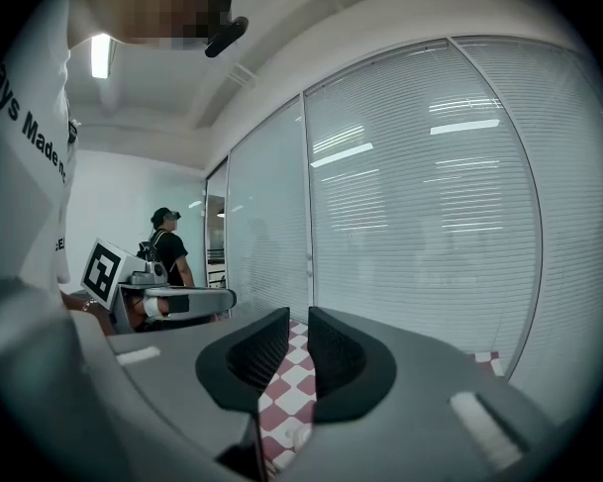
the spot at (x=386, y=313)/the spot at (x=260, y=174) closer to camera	the spot at (x=386, y=313)
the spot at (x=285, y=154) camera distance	92.9 cm
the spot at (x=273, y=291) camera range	101.7 cm
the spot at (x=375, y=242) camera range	61.5 cm
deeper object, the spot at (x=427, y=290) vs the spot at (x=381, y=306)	the spot at (x=381, y=306)
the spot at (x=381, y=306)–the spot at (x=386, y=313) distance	3.8 cm
